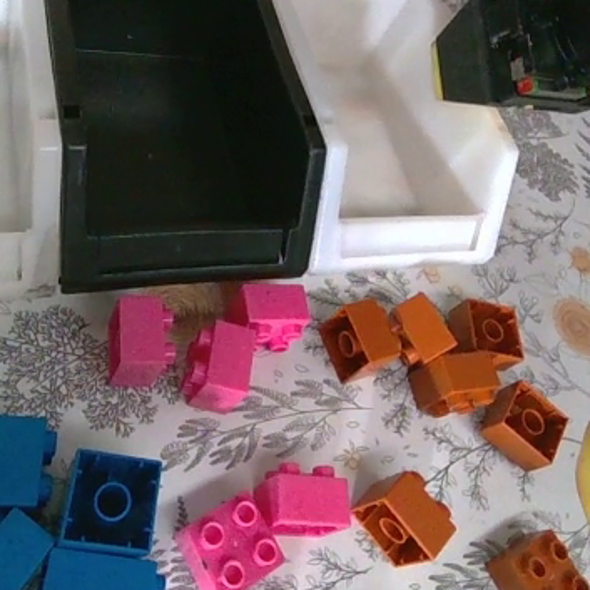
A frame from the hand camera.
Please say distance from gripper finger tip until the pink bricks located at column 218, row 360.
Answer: 19.2 centimeters
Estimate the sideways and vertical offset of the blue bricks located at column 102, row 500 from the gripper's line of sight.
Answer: left by 5.2 centimeters, then down by 12.1 centimeters
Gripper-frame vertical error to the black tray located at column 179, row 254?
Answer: down by 7.3 centimeters
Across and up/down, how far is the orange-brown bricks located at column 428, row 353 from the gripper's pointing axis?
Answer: right by 9.1 centimeters, then down by 13.0 centimeters
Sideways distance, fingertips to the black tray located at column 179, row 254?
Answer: left by 3.1 centimeters
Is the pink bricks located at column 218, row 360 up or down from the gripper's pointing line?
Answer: down
